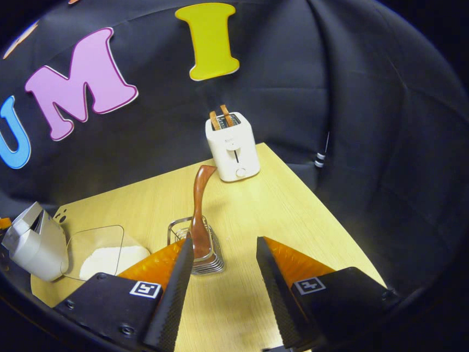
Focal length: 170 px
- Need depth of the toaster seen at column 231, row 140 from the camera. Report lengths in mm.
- Maybe 423 millimeters.
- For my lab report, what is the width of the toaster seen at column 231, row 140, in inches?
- Around 4.5 inches across.
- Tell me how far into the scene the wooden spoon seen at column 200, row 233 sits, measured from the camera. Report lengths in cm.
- Roughly 24.0 centimeters from the viewpoint.
